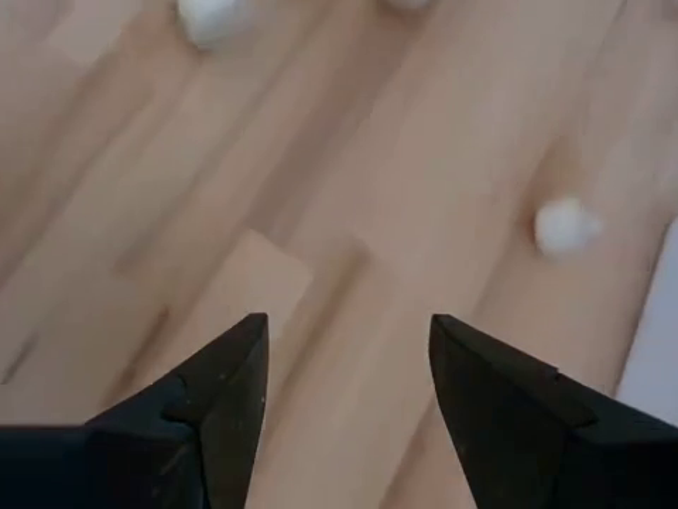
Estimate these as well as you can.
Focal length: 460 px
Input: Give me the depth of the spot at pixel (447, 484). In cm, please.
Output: 25.2 cm
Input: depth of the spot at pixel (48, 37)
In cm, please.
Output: 19.3 cm
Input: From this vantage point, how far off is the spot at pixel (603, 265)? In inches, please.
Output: 12.2 in
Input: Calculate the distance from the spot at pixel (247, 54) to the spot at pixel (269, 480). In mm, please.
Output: 209 mm
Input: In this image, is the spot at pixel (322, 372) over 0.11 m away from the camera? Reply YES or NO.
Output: YES
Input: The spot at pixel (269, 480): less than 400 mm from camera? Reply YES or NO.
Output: YES
